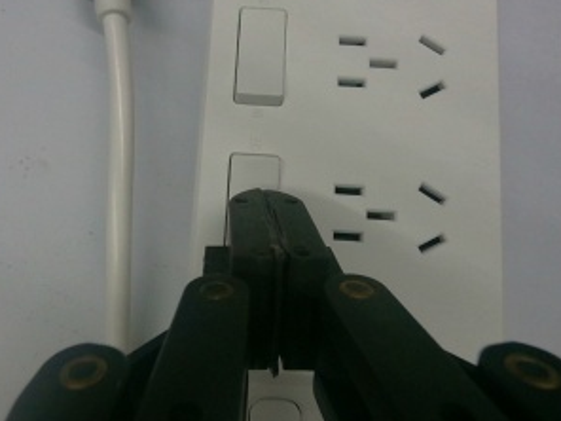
**Guess how far the power strip is from the lens.**
~4.6 in

**Find the depth of the switch located at (262,21).**
~4.7 in

**Looking at the picture, what's the actual width of the switch located at (262,21)?**
~0.5 in

